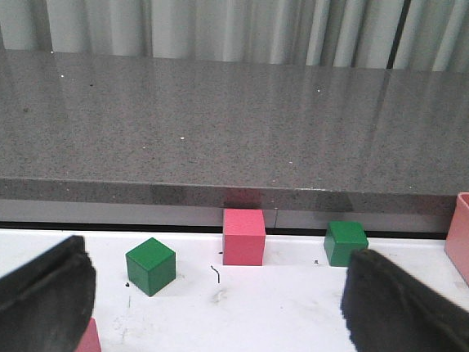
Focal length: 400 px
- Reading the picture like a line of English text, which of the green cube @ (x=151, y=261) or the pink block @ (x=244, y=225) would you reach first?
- the green cube
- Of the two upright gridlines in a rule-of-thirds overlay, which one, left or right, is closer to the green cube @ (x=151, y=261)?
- left
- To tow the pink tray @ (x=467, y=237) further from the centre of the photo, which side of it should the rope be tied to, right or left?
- right
